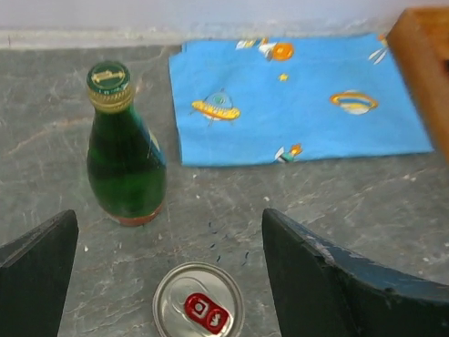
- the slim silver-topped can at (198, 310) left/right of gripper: right
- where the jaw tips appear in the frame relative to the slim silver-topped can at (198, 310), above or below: above
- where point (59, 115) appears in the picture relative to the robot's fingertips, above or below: above
